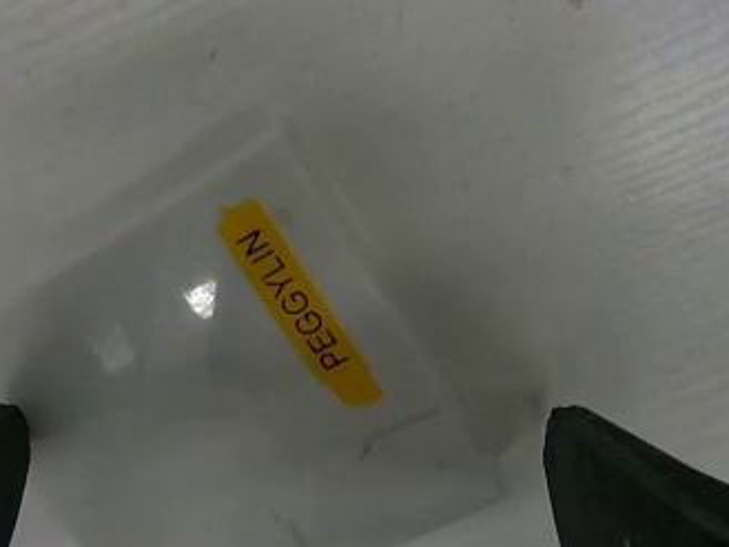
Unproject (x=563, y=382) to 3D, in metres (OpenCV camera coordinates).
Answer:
(0.036, 0.020, 0.157)

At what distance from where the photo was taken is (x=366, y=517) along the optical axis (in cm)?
16.8

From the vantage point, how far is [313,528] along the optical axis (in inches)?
6.67

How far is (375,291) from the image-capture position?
0.15 metres

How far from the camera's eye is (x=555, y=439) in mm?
147

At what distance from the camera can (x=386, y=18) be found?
134mm

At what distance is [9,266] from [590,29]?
104mm

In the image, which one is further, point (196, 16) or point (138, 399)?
point (138, 399)

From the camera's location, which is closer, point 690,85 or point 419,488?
point 690,85

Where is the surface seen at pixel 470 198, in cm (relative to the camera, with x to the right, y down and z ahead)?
(1.7, -1.2, 14.5)

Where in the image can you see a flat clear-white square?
(244,377)

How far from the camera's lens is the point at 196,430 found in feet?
0.53

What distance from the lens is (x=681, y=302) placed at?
0.497 feet

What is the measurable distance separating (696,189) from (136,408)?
105 millimetres

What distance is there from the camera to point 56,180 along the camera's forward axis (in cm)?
14.4

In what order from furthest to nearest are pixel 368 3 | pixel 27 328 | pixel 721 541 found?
pixel 27 328 → pixel 368 3 → pixel 721 541

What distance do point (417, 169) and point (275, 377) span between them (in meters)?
0.04
